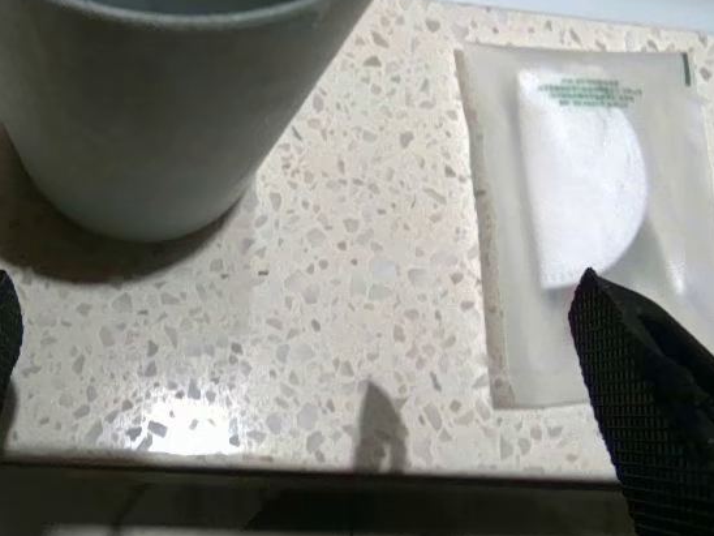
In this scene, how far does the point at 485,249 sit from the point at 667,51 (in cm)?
8.5

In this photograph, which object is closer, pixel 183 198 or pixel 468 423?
pixel 183 198

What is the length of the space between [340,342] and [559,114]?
8.4cm

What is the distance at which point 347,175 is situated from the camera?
0.728 feet

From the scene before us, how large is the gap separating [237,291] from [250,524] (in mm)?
856

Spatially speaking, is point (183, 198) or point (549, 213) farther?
point (549, 213)

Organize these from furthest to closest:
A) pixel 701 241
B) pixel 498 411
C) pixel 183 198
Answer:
1. pixel 701 241
2. pixel 498 411
3. pixel 183 198

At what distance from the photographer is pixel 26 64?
0.114 meters

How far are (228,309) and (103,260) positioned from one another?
0.106ft

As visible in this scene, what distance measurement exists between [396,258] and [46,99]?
4.42 inches

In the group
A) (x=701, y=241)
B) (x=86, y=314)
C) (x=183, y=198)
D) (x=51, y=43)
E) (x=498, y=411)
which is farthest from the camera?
(x=701, y=241)

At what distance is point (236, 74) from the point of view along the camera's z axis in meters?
0.113

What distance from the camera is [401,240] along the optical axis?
0.221 meters

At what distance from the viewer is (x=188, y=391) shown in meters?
0.194

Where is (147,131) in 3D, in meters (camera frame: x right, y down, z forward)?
(-0.032, -0.021, 0.129)

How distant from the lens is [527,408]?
0.710 ft

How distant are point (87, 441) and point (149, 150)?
0.080 m

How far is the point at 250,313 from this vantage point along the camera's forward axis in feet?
0.670

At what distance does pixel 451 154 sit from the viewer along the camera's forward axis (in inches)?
9.13

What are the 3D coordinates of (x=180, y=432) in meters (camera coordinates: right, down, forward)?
(-0.041, 0.038, 0.191)

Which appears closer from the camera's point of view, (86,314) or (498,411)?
(86,314)

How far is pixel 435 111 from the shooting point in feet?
0.769

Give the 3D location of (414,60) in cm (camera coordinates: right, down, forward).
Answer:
(1.4, -5.5, 23.7)
